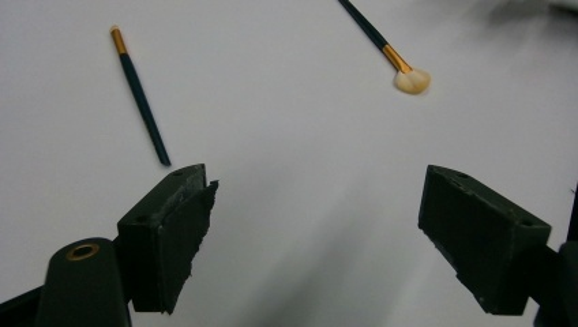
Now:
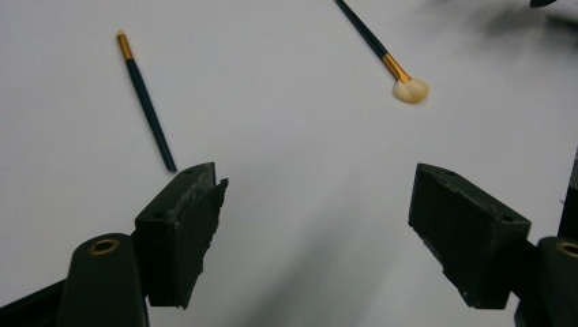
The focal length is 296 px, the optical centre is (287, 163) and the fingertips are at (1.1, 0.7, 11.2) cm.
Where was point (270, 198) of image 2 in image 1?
[267, 198]
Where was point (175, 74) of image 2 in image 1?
[170, 68]
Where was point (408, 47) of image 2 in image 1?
[408, 36]
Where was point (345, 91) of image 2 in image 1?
[345, 83]
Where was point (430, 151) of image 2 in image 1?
[433, 143]
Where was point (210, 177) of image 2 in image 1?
[200, 179]
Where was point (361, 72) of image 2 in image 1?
[361, 64]
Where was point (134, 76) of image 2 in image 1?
[127, 71]
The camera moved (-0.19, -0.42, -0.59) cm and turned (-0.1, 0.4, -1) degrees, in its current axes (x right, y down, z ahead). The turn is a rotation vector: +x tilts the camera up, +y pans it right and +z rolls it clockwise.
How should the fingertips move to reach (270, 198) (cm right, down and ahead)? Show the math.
Match in image 1: (267, 198)
Lens distortion: small
Without the rotation = (267, 198) rotated by (0.1, -0.4, 1) degrees = (264, 197)
Disparity in x = 264 - 270 = -6 px, too small to triangulate
Estimated depth ~ 17.1 cm
Right of the camera = (x - centre x) * depth / focal length = (270 - 287) * 17.1 / 296 = -1.0 cm
Down from the camera = (y - centre y) * depth / focal length = (198 - 163) * 17.1 / 296 = 2.0 cm
Offset = (right, down, depth) - fingertips = (-1.0, 2.0, 17.1) - (1.1, 0.7, 11.2) = (-2.1, 1.3, 5.9) cm
Is that point where the fingertips would close? no
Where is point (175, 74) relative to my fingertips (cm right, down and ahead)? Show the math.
Match in image 1: (170, 68)
Lens distortion: small
Without the rotation = (170, 68) rotated by (0.1, -0.4, 1) degrees = (169, 65)
Disparity in y = 65 - 74 = -9 px, too small to triangulate
Estimated depth ~ 22.6 cm
Right of the camera = (x - centre x) * depth / focal length = (175 - 287) * 22.6 / 296 = -8.6 cm
Down from the camera = (y - centre y) * depth / focal length = (74 - 163) * 22.6 / 296 = -6.8 cm
Offset = (right, down, depth) - fingertips = (-8.6, -6.8, 22.6) - (1.1, 0.7, 11.2) = (-9.7, -7.5, 11.4) cm
Is that point where the fingertips would close? no
